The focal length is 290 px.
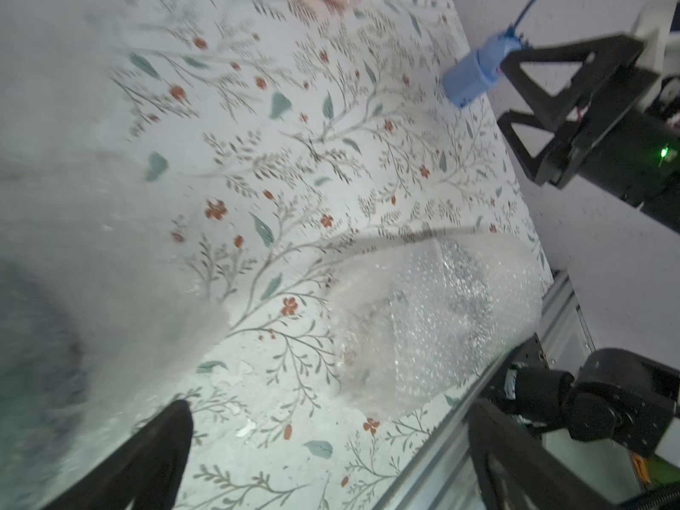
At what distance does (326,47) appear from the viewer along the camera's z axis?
324mm

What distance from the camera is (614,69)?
0.671 feet

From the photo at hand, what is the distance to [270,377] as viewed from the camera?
0.23 meters

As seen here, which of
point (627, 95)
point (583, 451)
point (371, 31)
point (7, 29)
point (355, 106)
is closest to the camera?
point (7, 29)

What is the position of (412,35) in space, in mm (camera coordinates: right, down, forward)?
(109, -308, 424)

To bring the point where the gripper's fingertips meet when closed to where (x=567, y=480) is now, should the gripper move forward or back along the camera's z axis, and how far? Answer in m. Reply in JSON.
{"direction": "back", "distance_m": 0.029}

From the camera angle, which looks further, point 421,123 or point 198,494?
point 421,123

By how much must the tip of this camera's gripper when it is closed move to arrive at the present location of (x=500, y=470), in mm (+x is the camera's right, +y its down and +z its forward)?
(49, 11, -9)

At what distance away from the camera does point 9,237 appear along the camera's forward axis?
161 millimetres

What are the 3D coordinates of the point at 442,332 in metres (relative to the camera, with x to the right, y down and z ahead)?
(0.121, 0.086, 0.340)

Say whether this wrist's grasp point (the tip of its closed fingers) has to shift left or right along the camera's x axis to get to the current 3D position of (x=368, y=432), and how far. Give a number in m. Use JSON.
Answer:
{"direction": "right", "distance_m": 0.027}

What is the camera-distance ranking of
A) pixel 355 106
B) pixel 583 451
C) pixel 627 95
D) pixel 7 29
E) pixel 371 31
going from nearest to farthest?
1. pixel 7 29
2. pixel 627 95
3. pixel 355 106
4. pixel 371 31
5. pixel 583 451

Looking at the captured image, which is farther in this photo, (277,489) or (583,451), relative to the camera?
(583,451)

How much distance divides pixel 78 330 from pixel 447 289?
1.141 feet

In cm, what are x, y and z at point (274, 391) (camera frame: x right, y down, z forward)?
(-5.2, 10.1, 22.5)

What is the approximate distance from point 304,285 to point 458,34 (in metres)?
0.52

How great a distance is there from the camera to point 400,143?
1.189ft

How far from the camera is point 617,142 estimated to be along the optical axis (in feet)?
0.72

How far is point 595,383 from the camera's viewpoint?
287mm

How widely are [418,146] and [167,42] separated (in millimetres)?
289

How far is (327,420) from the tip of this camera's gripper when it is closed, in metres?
0.17

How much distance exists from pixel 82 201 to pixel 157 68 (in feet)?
0.38

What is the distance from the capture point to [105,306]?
17.8 cm

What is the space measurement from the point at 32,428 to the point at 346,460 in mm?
212

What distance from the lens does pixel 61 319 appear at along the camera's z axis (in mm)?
167

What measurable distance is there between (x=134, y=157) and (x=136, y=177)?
14mm

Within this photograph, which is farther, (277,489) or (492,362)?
(492,362)
